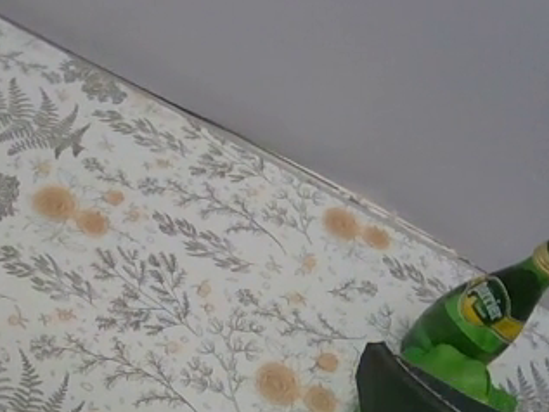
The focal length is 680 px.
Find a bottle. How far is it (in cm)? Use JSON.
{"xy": [482, 314], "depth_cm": 53.4}
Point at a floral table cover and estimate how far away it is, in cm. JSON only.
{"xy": [167, 303], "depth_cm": 60.8}
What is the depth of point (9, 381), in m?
0.539
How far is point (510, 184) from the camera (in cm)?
65.1
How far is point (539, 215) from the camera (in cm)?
66.0
